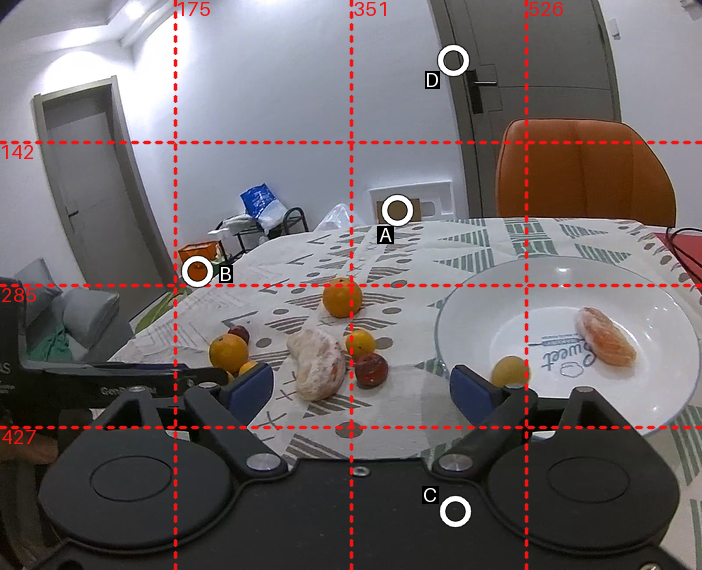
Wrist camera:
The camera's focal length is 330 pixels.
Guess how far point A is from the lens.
174.3 cm.
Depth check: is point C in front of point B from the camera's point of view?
Yes.
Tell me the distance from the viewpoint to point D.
127.2 cm.
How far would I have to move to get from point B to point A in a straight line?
168.7 cm.
